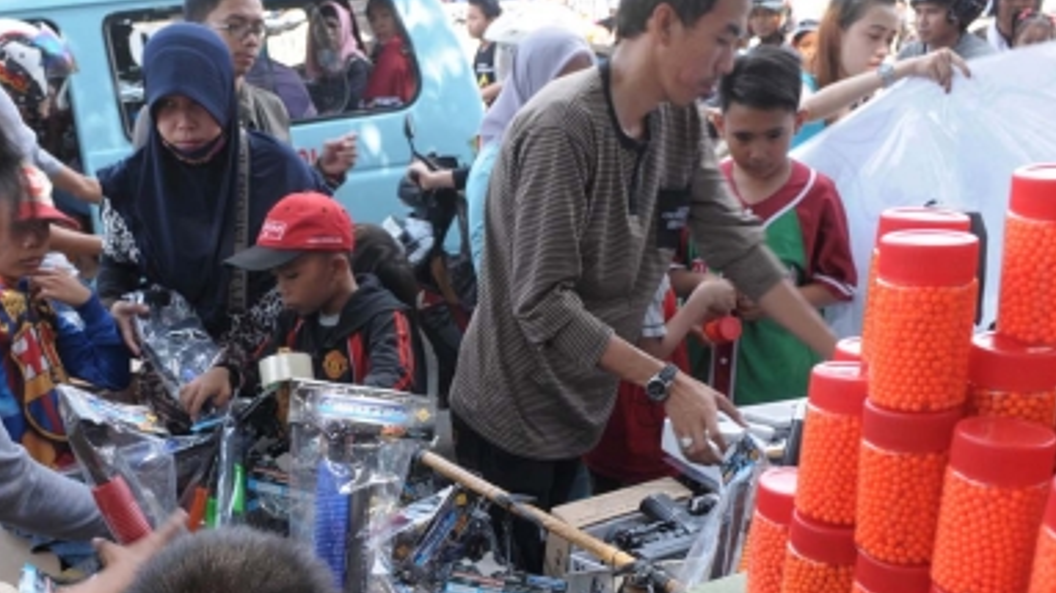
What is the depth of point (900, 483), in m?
1.16
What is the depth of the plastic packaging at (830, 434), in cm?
125.5
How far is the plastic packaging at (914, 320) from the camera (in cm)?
111.2
